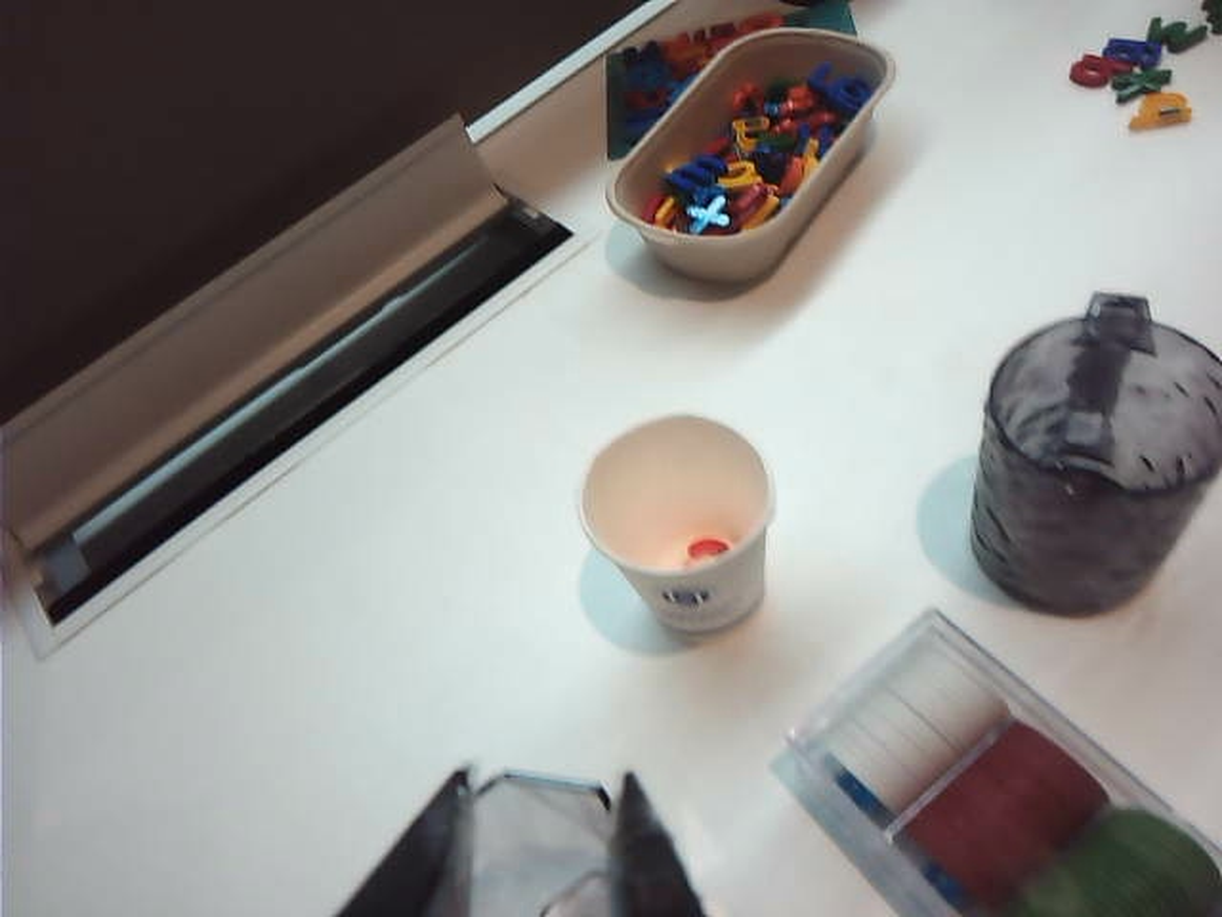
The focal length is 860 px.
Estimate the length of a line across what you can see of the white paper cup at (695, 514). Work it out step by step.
True size ≈ 6.8 cm
Edge pixels: (624, 576), (760, 459)
Apparent size = sqrt((760 - 624)^2 + (576 - 459)^2) = 179 px
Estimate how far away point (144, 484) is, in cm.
51.6
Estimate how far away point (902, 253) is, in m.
0.479
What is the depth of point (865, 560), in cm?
38.2
